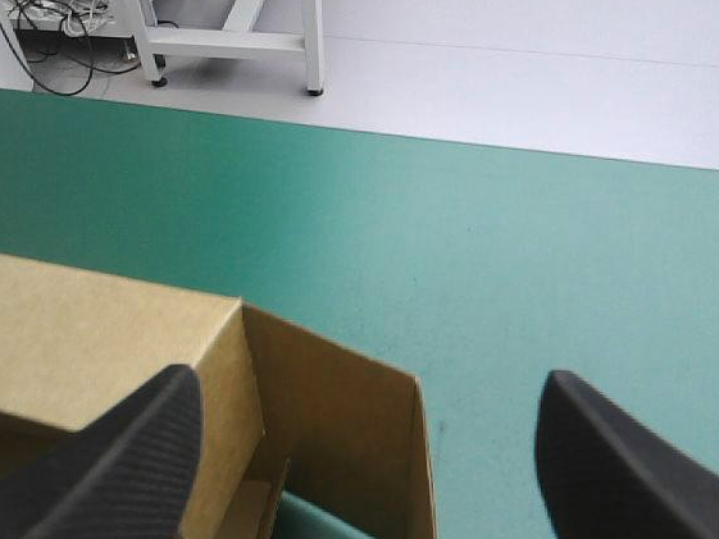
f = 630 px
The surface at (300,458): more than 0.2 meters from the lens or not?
yes

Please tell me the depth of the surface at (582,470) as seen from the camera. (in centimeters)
around 10.2 centimeters

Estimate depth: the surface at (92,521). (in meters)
around 0.080 meters

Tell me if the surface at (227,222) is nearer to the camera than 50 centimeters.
no

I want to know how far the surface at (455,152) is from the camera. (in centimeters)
around 71.8 centimeters

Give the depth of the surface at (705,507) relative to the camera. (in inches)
around 3.0 inches

